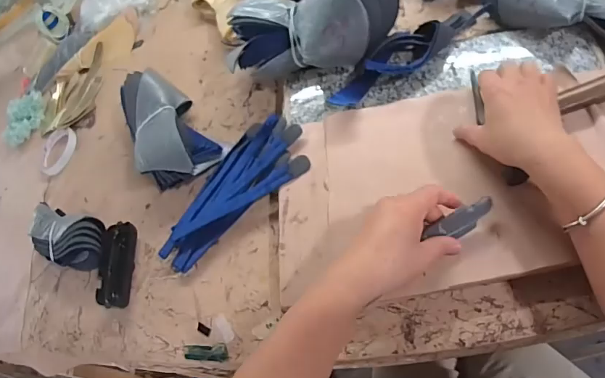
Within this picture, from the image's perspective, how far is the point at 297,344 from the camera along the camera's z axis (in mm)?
339

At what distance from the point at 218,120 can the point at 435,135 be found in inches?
11.73

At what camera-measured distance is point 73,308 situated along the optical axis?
1.802 ft

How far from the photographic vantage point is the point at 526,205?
0.385m

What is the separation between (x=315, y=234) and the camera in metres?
0.455

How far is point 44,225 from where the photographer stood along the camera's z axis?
0.570 meters

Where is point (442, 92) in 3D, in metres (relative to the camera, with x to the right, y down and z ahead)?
(0.152, -0.108, 0.469)

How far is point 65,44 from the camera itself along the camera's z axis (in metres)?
0.816

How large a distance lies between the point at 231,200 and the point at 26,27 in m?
0.960

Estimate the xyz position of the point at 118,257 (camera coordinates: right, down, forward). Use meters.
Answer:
(-0.244, 0.087, 0.547)

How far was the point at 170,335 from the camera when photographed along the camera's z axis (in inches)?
19.03

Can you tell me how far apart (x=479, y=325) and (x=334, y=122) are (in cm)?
27.0

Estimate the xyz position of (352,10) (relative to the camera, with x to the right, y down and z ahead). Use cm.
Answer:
(5.0, -19.8, 47.0)

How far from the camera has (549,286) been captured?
36.4cm

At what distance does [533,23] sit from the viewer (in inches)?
17.75
